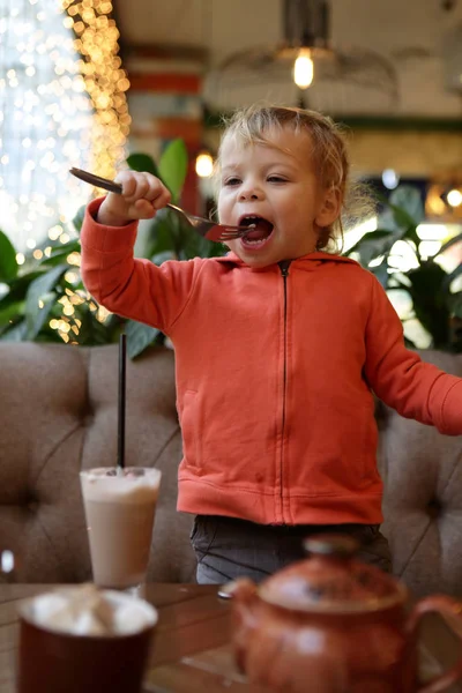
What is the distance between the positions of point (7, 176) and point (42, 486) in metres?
1.96

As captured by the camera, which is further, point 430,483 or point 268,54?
point 268,54

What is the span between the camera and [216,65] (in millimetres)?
9461

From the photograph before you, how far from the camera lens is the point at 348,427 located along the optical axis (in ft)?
5.02

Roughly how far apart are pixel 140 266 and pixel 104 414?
0.57m

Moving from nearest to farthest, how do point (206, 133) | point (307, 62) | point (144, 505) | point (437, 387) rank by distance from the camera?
point (144, 505) → point (437, 387) → point (307, 62) → point (206, 133)

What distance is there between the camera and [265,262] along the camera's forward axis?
158cm

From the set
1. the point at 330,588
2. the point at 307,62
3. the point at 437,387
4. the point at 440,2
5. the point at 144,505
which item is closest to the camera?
the point at 330,588

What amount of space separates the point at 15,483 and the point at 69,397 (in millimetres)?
219

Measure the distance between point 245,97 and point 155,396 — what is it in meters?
8.59

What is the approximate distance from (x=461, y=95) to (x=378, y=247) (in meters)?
8.08

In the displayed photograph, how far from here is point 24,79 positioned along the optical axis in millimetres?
3703

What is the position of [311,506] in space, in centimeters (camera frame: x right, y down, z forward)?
(13, 26, 148)

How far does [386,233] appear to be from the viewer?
2.25m

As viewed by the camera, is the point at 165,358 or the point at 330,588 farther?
the point at 165,358

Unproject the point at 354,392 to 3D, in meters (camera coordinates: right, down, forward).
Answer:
(0.21, 0.08, 1.55)

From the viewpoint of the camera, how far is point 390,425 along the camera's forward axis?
2.04 meters

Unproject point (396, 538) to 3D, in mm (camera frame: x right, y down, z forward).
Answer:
(359, 417, 1959)

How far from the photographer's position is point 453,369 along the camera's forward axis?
2.00 meters

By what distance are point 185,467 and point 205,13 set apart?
23.4 feet

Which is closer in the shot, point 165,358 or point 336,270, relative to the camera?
point 336,270

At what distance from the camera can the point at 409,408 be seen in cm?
153

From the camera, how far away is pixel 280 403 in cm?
150
